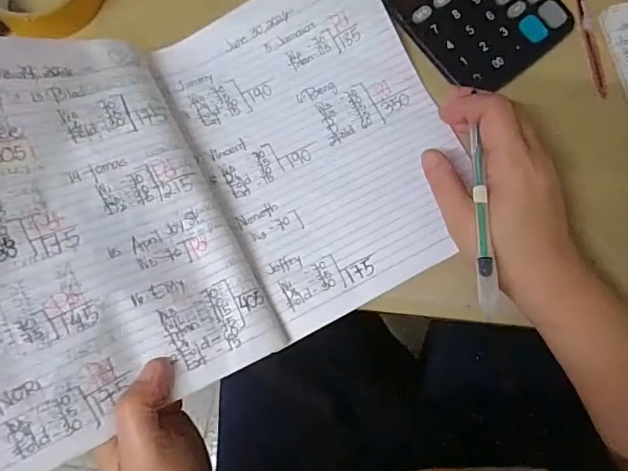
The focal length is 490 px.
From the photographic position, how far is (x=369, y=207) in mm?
365

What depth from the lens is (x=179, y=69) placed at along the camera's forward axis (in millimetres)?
394

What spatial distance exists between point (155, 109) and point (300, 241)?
137 millimetres

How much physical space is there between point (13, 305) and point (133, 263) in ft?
0.213

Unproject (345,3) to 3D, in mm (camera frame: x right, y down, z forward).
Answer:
(26, -178, 373)

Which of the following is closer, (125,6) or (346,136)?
(346,136)

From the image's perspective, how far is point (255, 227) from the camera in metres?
0.368

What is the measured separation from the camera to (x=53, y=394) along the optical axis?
0.986 feet

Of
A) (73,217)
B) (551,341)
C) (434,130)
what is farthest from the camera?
(434,130)

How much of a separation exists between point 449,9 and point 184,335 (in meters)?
0.307

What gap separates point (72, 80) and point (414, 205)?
0.248m

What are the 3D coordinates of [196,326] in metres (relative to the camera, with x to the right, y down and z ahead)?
(-0.073, 0.058, 0.334)

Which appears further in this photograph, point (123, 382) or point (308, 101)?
point (308, 101)

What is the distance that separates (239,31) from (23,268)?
22.4cm

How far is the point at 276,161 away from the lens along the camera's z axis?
0.380 m

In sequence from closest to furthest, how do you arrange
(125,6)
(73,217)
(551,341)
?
(551,341) < (73,217) < (125,6)

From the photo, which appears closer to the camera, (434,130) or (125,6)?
(434,130)

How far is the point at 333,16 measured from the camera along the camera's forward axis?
0.379 m

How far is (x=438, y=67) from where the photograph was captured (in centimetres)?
37.0

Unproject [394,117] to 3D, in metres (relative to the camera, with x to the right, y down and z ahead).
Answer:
(0.064, -0.092, 0.377)

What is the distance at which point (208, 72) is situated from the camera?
0.396 metres

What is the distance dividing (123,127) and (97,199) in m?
0.053

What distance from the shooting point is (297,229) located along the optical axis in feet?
1.203
